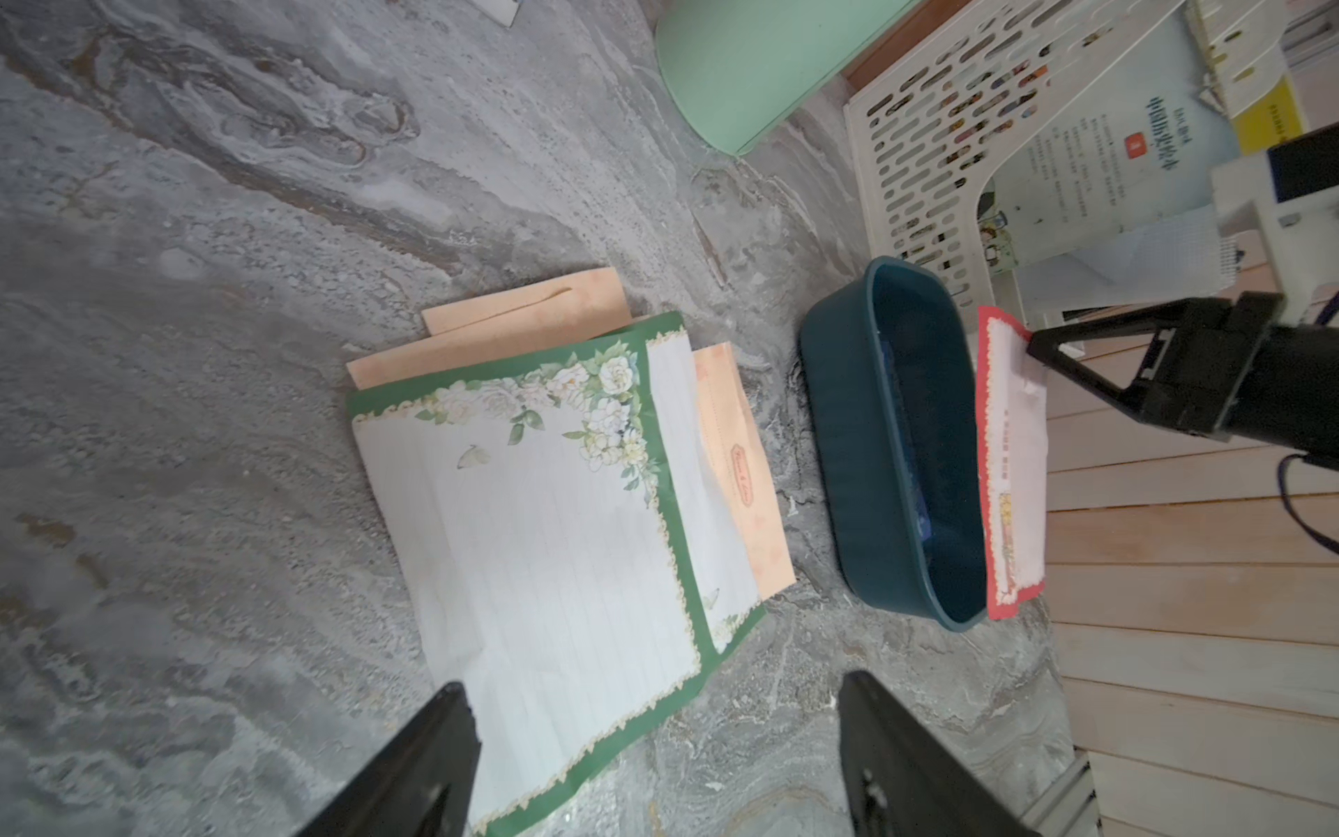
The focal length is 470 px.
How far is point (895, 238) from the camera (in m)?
0.44
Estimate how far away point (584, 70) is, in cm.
27.8
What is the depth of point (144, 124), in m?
0.16
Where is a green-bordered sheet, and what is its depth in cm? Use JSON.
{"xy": [569, 547], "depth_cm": 20.0}
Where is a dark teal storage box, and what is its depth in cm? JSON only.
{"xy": [895, 420], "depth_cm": 29.2}
